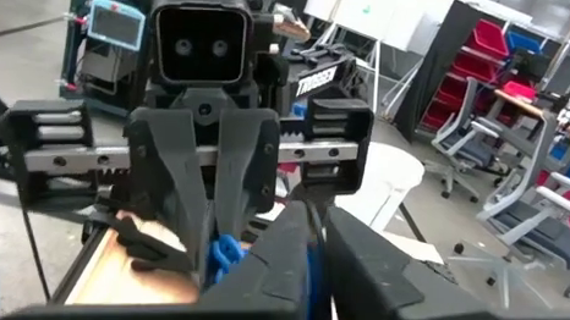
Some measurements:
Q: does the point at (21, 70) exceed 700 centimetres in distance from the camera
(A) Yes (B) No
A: B
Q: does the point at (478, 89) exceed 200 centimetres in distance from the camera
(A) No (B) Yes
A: B
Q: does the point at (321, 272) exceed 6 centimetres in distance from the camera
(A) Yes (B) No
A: A
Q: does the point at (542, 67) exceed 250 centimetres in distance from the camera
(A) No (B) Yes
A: B
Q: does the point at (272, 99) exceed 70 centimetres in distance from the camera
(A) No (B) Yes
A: A
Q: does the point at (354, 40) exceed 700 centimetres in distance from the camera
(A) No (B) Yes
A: A
